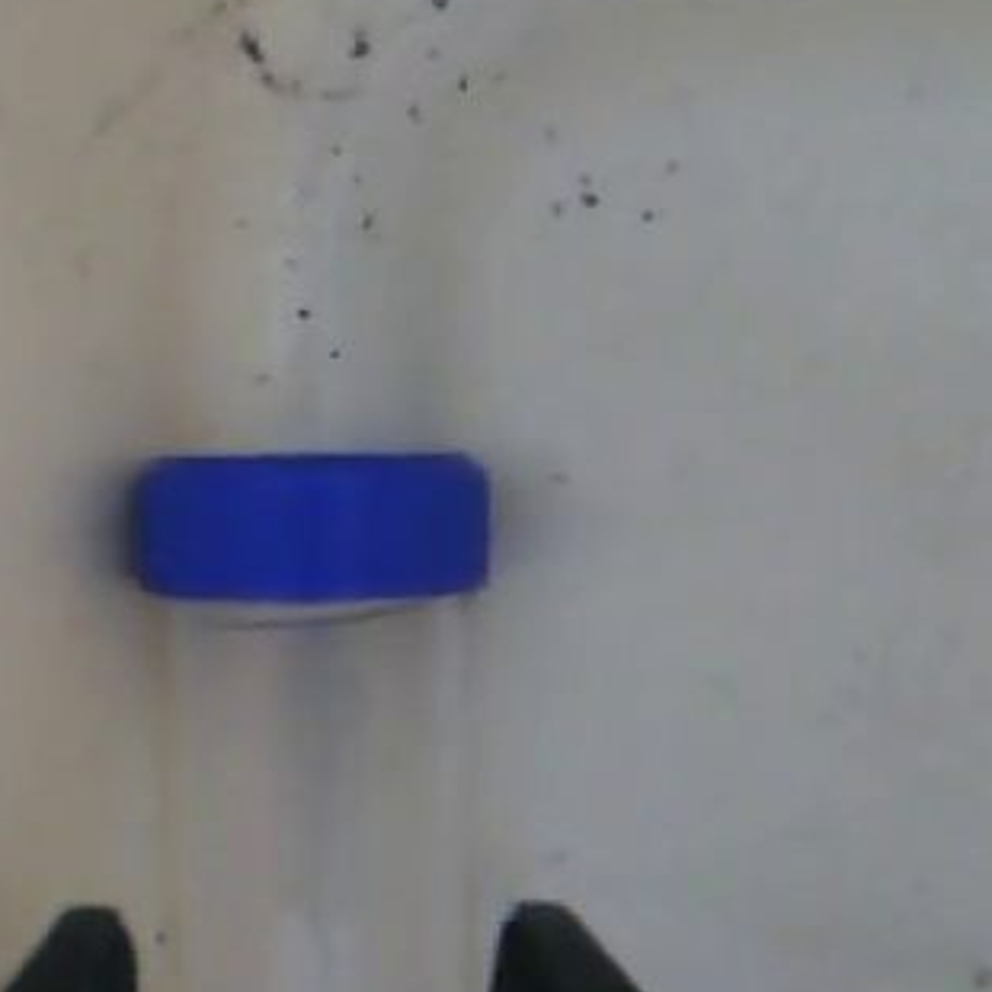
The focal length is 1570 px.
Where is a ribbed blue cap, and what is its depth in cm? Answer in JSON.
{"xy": [315, 526], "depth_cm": 11.7}
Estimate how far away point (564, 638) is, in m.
0.139
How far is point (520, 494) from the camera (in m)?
0.136
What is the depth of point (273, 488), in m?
0.118
